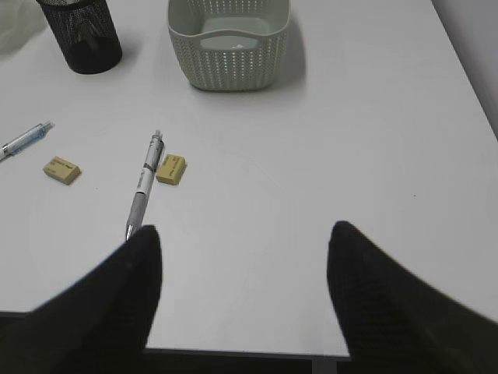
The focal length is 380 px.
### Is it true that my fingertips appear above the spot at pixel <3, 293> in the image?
Yes.

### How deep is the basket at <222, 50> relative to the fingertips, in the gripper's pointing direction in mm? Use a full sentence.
The axial distance from the jaws to the basket at <222, 50> is 354 millimeters.

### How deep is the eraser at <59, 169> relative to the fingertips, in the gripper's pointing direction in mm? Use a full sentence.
The axial distance from the jaws to the eraser at <59, 169> is 279 millimeters.

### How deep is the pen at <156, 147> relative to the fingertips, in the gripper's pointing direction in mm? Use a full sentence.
The axial distance from the jaws to the pen at <156, 147> is 307 millimeters.

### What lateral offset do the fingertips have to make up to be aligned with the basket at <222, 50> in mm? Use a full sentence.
I need to move sideways to line up with the basket at <222, 50>, and the move is 21 millimeters left.

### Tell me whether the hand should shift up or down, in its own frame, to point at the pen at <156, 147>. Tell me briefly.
It's down in the gripper's frame.

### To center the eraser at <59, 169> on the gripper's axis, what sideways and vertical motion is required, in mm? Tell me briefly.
You'd move 194 millimeters left and 93 millimeters down.

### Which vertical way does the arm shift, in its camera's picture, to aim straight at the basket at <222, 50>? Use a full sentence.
To line up on the basket at <222, 50>, the camera view shows the gripper should go up.

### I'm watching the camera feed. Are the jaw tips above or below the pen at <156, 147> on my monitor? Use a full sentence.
The jaw tips appear below the pen at <156, 147> in the image.

